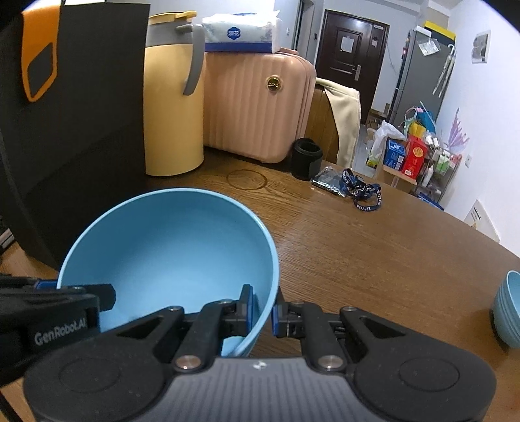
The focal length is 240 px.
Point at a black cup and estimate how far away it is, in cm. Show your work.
Pixel: (305, 159)
Opposite edges: (290, 157), (322, 161)
Size in the image = √((322 - 290)² + (161 - 157)²) = 32 px
Physical size ≈ 6.6 cm
Depth = focal length · physical size / size in the image = 240 · 6.6 / 32 = 49.5 cm
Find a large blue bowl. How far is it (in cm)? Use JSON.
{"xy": [169, 247], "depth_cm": 19.2}
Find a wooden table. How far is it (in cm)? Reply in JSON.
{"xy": [357, 253], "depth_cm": 35.5}
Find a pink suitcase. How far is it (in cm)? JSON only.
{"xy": [257, 104], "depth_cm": 43.0}
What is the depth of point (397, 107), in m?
2.283
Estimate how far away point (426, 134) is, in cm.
158.4
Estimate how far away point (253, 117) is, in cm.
45.0
